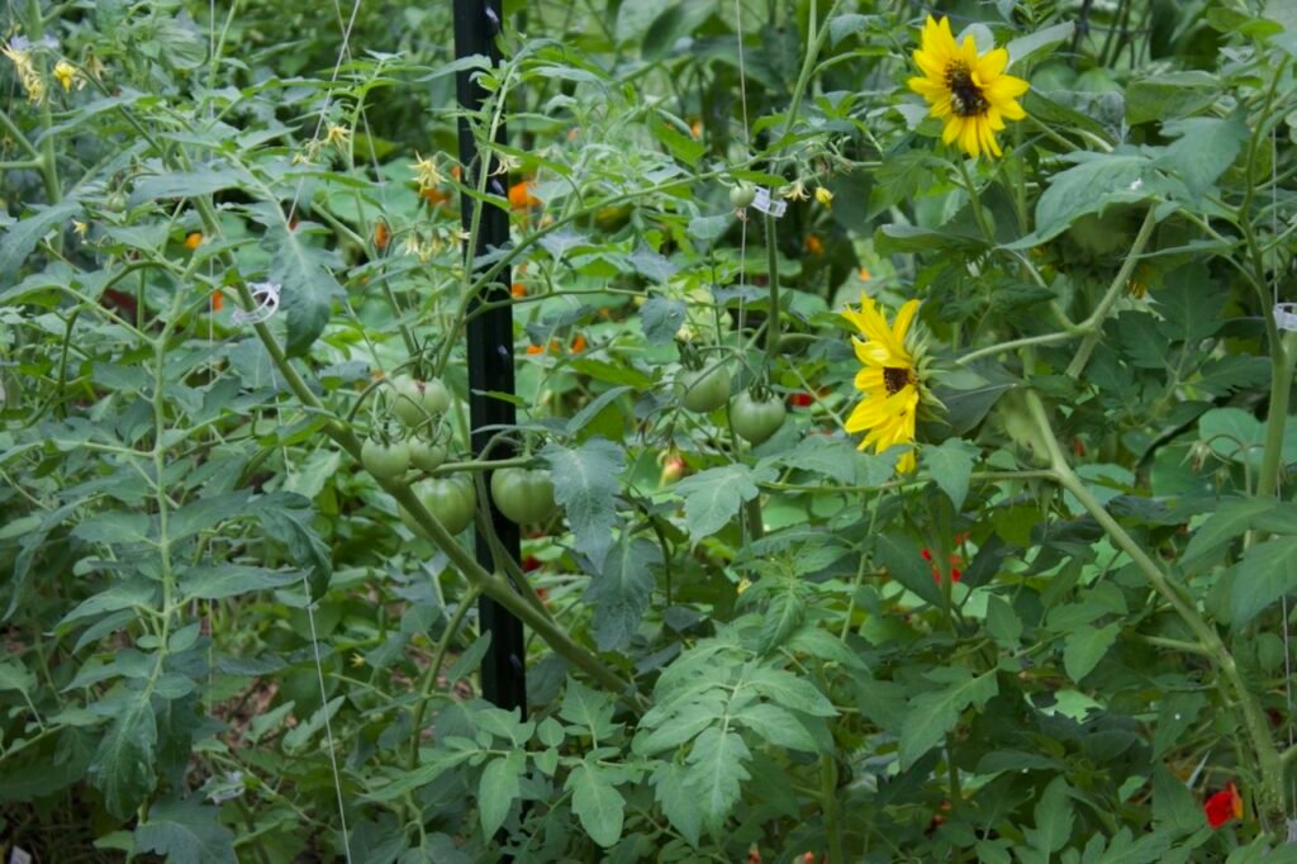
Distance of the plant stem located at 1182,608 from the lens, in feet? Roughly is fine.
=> 6 feet
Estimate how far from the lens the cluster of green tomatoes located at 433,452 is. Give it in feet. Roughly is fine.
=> 7 feet
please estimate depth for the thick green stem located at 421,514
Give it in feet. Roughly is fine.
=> 7 feet
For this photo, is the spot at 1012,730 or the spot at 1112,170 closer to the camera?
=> the spot at 1112,170
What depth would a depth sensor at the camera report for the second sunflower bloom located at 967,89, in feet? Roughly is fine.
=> 6 feet
